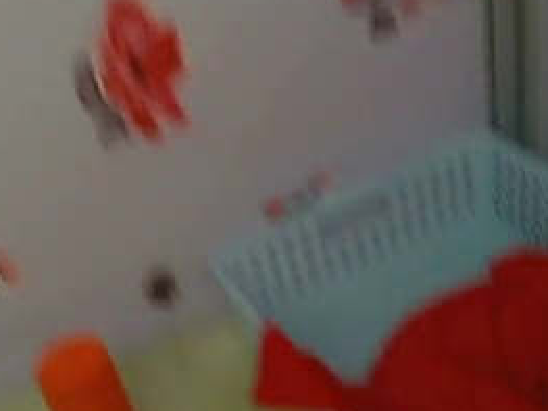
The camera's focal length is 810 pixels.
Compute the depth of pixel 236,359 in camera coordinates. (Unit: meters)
~0.645 meters

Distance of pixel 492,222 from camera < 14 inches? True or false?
false

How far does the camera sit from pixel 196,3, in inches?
~23.4 inches

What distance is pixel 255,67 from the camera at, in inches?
~24.9 inches

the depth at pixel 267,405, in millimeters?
~503 millimeters

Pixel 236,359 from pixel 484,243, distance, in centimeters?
~22.6 centimeters

